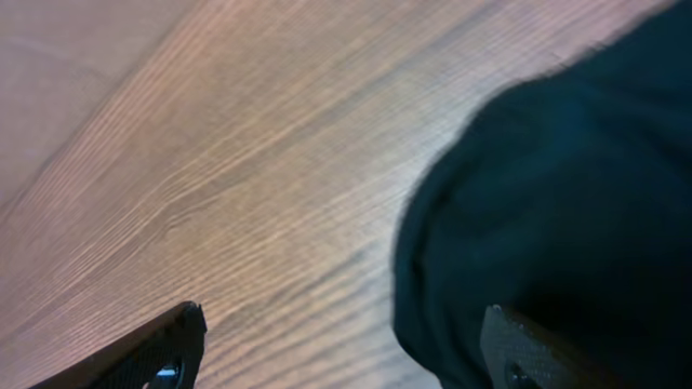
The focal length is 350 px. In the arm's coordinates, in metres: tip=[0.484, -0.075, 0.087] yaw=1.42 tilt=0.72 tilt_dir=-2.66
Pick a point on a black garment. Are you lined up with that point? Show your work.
Black garment: at (546, 227)
Going straight down, the gripper lands at: (430, 283)
Gap right in the picture ~ 0.053 m
Gap up in the picture ~ 0.027 m
Picture right, in the arm's axes = (cos(yaw), sin(yaw)) = (cos(1.42), sin(1.42)) = (0.150, 0.989)
Picture up, in the arm's axes = (-sin(yaw), cos(yaw)) = (-0.989, 0.150)
Move = gap right * picture right + gap up * picture up = 0.053 * (0.150, 0.989) + 0.027 * (-0.989, 0.150) = (-0.019, 0.056) m
Goal = tip + move = (0.484, -0.075) + (-0.019, 0.056) = (0.465, -0.019) m
Length of the move = sqrt((-0.019)**2 + 0.056**2) = 0.059 m
Lined up (within 0.02 m)? 0.059 >= 0.02, so no
